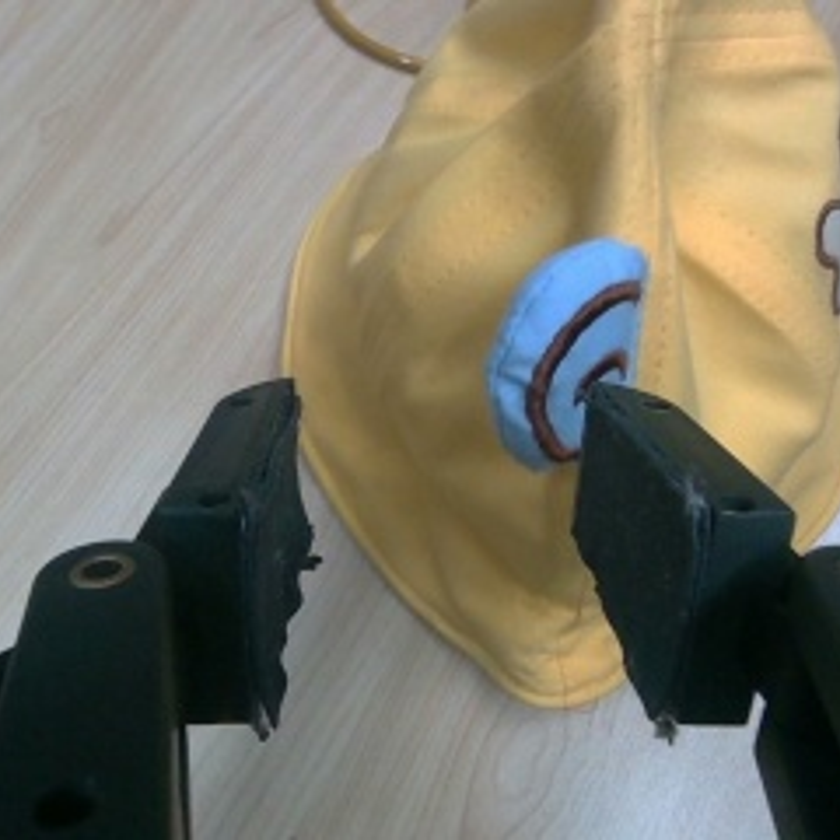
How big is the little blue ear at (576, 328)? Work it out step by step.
Physical span ≈ 4.1 cm
Opposite edges: (515, 452), (620, 242)
Span in pixels = √((620 - 515)² + (452 - 242)²) = 235 px
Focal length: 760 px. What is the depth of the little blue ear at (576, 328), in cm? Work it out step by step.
Distance from the camera = focal length · physical span / span in pixels = 760 · 4.1 / 235 = 13.3 cm
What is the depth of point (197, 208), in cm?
30.9
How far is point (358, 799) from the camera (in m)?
0.225
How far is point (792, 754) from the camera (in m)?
0.068
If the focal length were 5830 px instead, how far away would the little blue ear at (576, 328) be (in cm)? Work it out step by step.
Distance from the camera = focal length · physical span / span in pixels = 5830 · 4.1 / 235 = 101.7 cm
